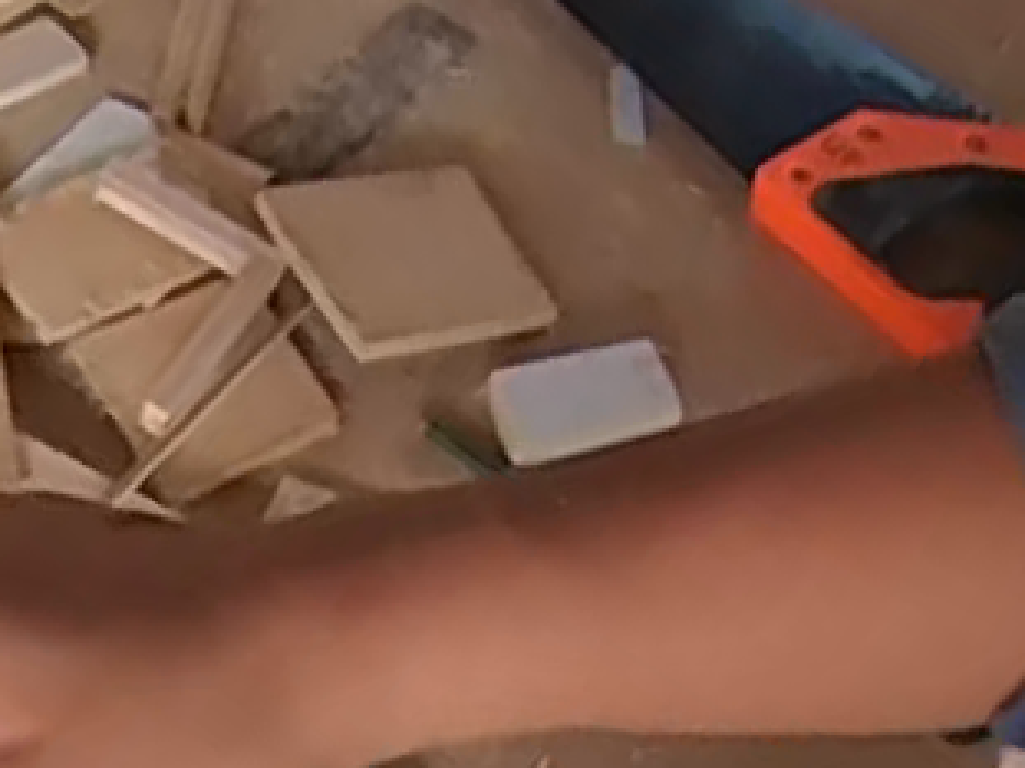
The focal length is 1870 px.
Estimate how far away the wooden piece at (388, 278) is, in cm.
68.1
